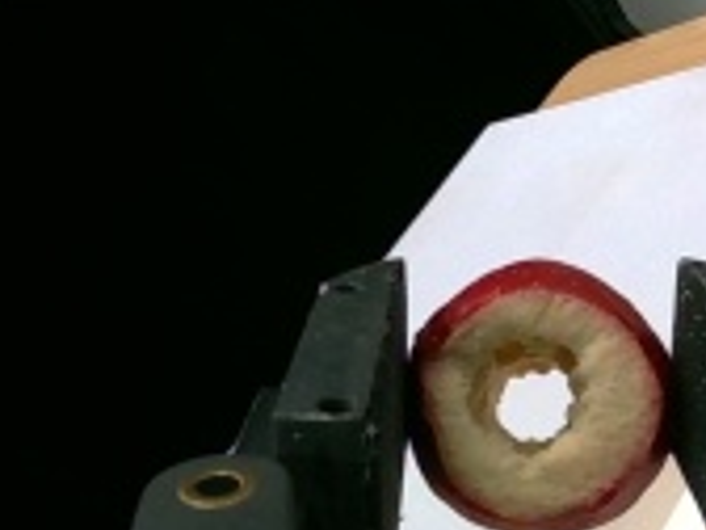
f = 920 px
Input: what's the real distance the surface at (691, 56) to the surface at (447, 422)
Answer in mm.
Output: 509 millimetres
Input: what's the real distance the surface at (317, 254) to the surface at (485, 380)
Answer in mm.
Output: 1307 millimetres
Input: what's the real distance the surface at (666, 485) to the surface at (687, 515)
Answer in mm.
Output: 11 millimetres
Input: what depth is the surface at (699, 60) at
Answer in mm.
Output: 518 millimetres
